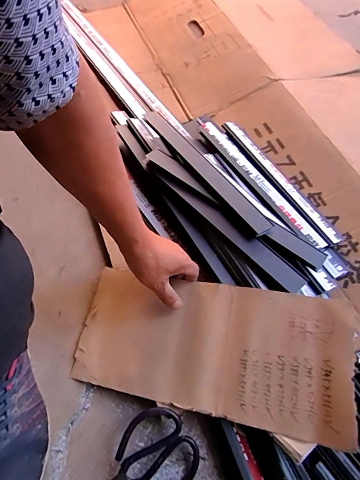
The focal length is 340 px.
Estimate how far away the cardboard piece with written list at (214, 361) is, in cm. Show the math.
Opposite edges: (86, 317), (354, 384)
True span ≈ 41.2 cm
Apparent span = sqrt((354 - 86)^2 + (384 - 317)^2) = 276 px
Depth = focal length * true span / apparent span = 340 * 41.2 / 276 = 50.8 cm
